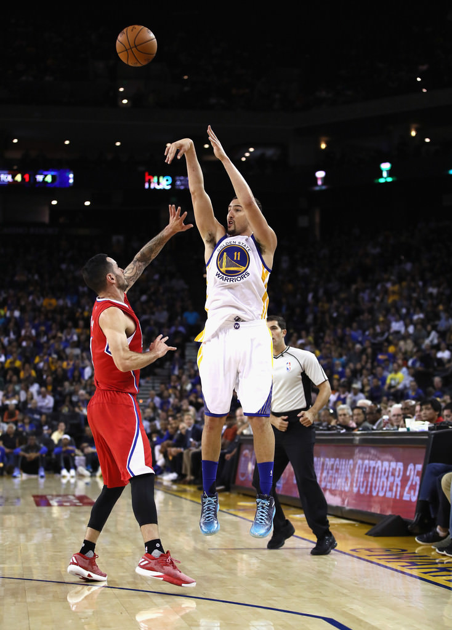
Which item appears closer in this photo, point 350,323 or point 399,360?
point 399,360

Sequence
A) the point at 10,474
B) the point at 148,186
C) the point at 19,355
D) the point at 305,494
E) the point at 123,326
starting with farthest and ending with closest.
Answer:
the point at 148,186 → the point at 19,355 → the point at 10,474 → the point at 305,494 → the point at 123,326

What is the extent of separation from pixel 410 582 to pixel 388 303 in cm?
1784

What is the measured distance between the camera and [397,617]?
4.81 meters

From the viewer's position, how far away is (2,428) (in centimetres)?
1855

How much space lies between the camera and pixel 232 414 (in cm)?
1716

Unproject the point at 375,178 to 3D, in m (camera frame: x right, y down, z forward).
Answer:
(5.57, -5.11, 27.42)

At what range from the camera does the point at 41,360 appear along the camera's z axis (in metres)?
22.9

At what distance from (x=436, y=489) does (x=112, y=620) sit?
432cm

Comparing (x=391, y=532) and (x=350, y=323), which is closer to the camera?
(x=391, y=532)

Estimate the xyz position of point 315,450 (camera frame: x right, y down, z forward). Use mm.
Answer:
(1375, 2084, 11289)

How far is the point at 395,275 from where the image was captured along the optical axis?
82.9 ft

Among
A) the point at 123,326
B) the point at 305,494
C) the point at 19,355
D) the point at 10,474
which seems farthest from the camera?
the point at 19,355

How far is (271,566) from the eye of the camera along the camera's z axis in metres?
6.70

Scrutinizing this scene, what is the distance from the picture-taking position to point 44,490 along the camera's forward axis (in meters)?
14.4

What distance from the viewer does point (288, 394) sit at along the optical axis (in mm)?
7828

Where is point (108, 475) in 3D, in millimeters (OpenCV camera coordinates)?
(-933, 1275, 5848)

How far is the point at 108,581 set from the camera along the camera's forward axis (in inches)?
235

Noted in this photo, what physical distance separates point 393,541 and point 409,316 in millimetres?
14278

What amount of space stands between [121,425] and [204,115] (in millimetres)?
25549

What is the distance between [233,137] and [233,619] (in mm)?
28085

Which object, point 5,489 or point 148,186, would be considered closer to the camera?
point 5,489

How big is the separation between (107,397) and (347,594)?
236 cm
